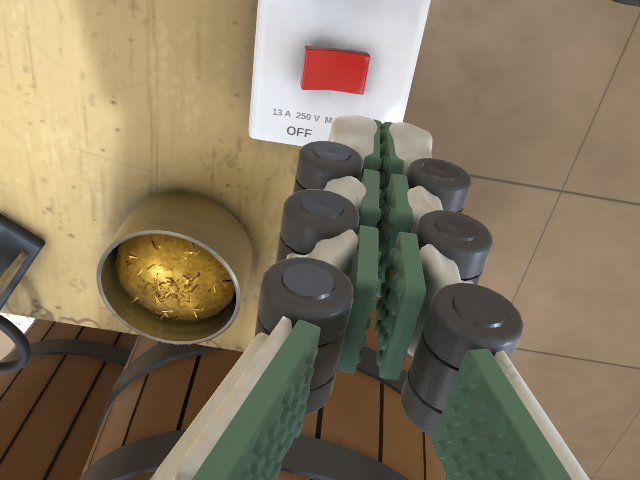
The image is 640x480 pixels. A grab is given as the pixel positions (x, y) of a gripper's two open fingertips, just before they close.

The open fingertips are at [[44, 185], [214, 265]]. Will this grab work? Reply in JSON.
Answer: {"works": false, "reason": "finger_hits_object"}

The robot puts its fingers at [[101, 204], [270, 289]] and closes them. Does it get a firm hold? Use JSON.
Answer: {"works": true}

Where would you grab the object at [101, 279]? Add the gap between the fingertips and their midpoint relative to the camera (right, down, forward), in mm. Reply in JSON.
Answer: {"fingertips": [[97, 218], [267, 290]], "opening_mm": 86, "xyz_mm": [-64, 8, 280]}

